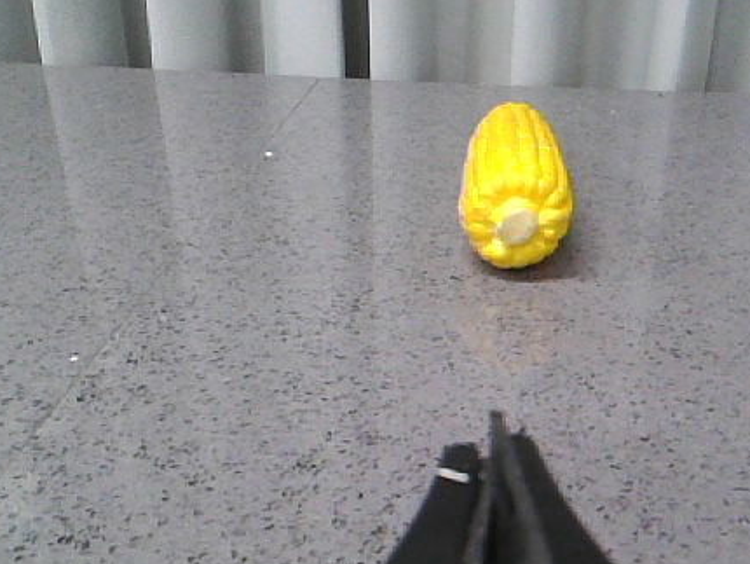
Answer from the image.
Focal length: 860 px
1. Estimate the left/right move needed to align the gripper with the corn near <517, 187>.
1.1 cm right
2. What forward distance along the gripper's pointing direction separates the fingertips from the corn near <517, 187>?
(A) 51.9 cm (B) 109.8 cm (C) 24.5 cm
C
